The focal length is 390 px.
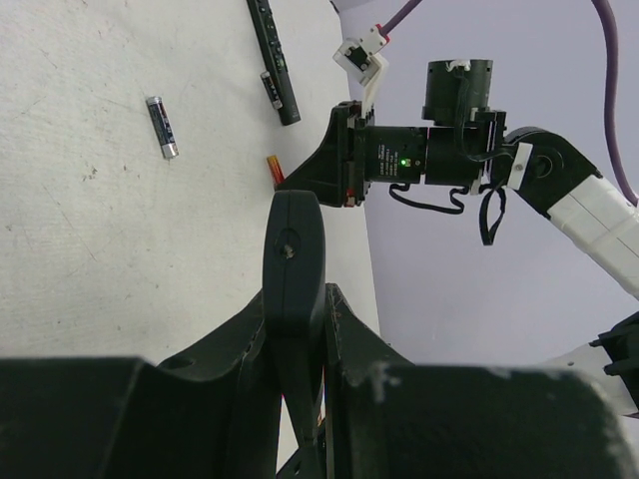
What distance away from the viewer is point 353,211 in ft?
2.41

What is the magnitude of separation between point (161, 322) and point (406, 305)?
2.036 feet

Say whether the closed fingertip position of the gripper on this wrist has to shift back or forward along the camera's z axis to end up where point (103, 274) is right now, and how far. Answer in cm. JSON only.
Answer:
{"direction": "forward", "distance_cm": 7.7}

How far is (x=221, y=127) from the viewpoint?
0.36m

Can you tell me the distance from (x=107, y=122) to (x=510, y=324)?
0.73m

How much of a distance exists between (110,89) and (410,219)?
64.4cm

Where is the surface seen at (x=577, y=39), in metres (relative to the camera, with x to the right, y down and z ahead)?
(0.463, -0.364, 0.690)

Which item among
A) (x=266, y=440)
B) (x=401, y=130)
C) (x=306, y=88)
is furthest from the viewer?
(x=306, y=88)

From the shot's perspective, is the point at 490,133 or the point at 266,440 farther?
the point at 490,133

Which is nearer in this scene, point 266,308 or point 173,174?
point 266,308

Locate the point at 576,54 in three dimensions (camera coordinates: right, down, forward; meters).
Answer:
(0.461, -0.337, 0.690)

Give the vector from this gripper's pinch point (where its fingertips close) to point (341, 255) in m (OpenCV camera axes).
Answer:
(0.044, 0.002, 0.483)

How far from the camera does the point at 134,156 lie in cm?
26.0

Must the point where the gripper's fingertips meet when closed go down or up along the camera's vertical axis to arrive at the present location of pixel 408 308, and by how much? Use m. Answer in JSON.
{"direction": "down", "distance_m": 0.116}

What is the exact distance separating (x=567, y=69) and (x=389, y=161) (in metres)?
0.55

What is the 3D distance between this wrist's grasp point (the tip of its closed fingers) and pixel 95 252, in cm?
14.4

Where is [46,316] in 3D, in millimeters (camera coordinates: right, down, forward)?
(-135, 36, 193)

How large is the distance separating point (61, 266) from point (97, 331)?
0.04m

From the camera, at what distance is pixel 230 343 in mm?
86

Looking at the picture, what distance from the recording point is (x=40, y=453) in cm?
3.0

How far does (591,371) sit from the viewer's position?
15.56 inches

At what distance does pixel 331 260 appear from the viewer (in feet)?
1.93

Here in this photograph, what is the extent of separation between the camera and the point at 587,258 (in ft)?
2.24

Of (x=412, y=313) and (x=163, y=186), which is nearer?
(x=163, y=186)

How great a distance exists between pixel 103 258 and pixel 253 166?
0.21 meters

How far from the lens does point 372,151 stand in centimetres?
38.0

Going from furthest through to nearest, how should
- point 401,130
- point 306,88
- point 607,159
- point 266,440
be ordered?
point 607,159
point 306,88
point 401,130
point 266,440
